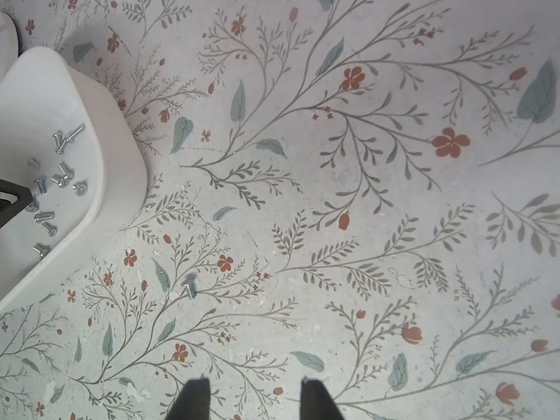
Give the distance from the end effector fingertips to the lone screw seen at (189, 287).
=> 197mm.
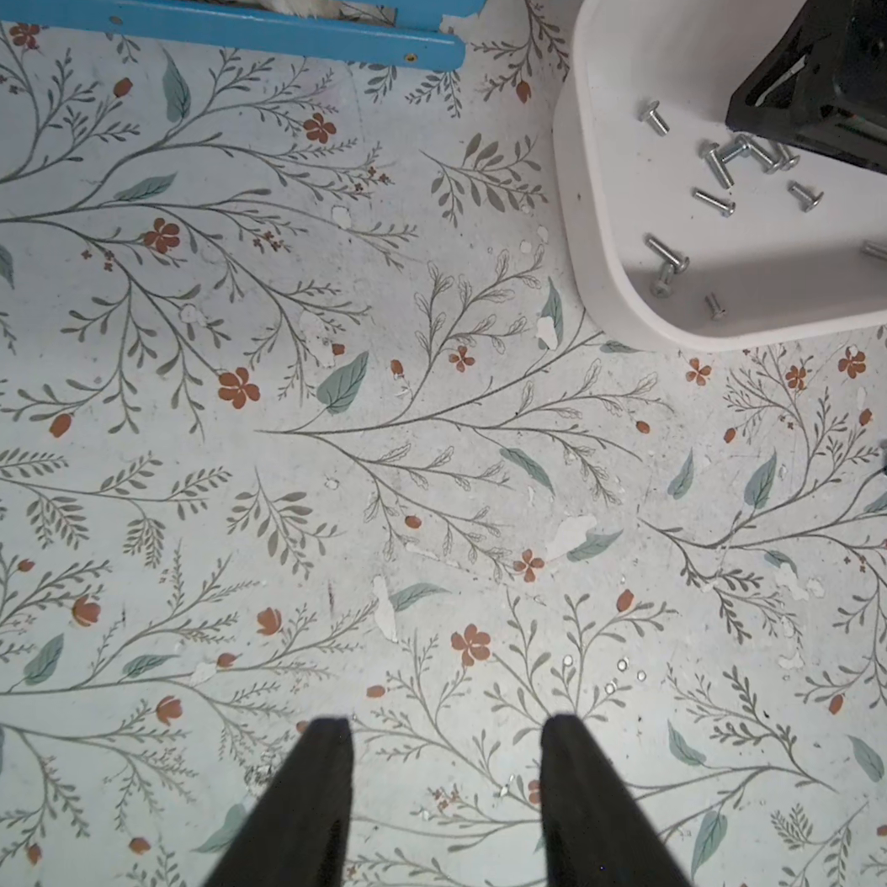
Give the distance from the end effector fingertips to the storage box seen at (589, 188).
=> 210mm.
